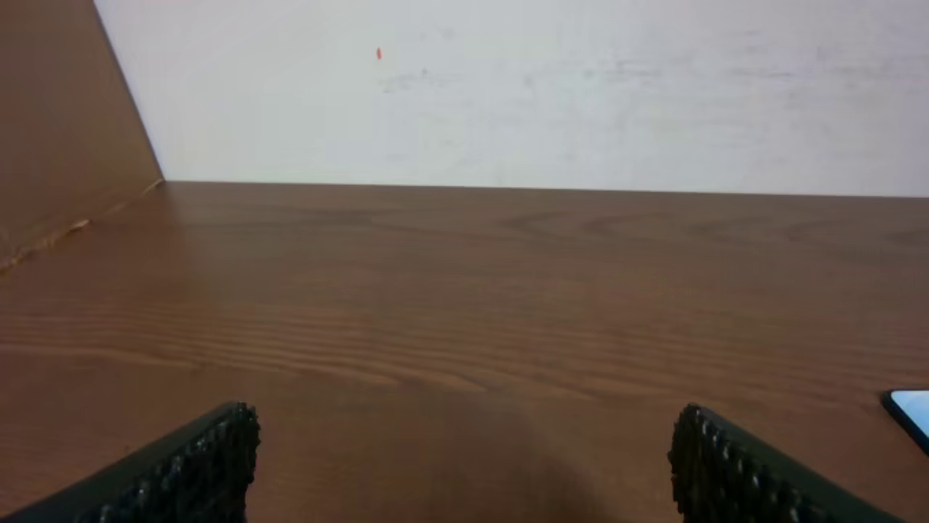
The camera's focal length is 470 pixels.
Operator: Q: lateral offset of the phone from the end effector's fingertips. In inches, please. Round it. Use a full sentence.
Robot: Compared with the fingertips, the phone sits off to the side by 11 inches to the right.
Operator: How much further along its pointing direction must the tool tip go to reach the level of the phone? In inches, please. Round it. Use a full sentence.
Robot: To be level with the phone, the gripper must still advance 6 inches.
